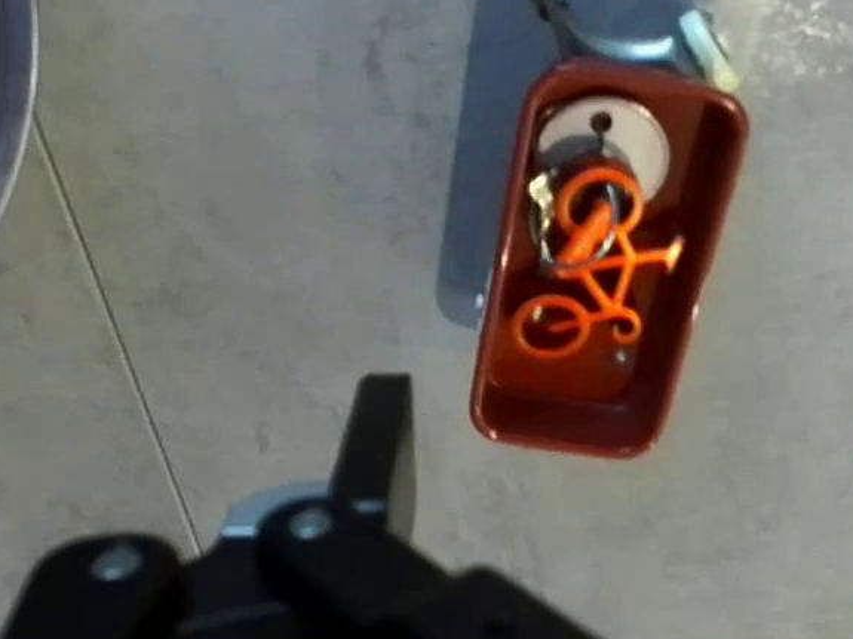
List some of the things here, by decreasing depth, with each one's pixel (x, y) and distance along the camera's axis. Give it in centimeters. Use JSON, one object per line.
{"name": "red rectangular tray", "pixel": [592, 404], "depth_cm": 28.7}
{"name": "orange bicycle keychain", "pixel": [600, 252], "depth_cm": 25.3}
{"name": "white round disc", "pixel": [628, 134], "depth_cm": 25.1}

